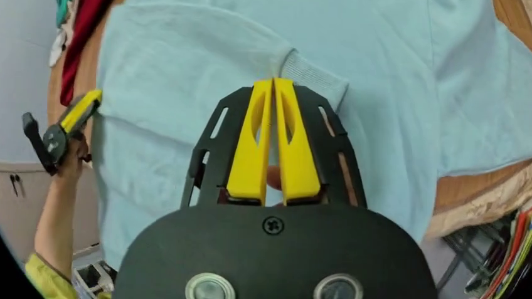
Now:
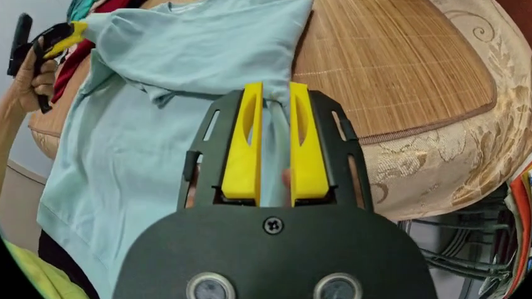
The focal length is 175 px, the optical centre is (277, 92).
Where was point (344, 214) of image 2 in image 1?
on the gripper
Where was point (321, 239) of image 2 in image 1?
on the gripper
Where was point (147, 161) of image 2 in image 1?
hidden
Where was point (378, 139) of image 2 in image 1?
[474, 198]
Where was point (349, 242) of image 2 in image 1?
on the gripper
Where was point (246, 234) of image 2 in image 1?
on the gripper
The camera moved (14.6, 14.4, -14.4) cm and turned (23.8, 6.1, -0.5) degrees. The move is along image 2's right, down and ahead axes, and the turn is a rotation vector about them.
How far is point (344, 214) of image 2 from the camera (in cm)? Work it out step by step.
In image 1: it moves with the camera, so can't triangulate
Estimated depth ~ 4.7 cm
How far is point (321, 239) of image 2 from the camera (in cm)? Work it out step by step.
In image 1: it moves with the camera, so can't triangulate
Estimated depth ~ 4.1 cm
